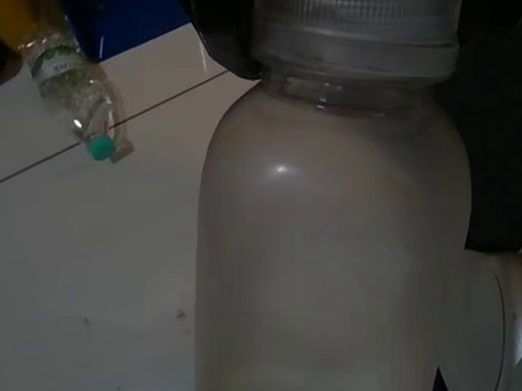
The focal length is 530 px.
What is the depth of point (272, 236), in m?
0.095
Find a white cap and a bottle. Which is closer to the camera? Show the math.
White cap: at (346, 16), depth ≈ 7.7 cm
Bottle: at (77, 99), depth ≈ 57.7 cm
Depths: 7.7 < 57.7
Closer: white cap
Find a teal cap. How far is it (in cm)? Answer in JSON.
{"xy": [100, 146], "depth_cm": 54.5}
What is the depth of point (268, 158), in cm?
9.0
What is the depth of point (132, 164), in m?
0.567
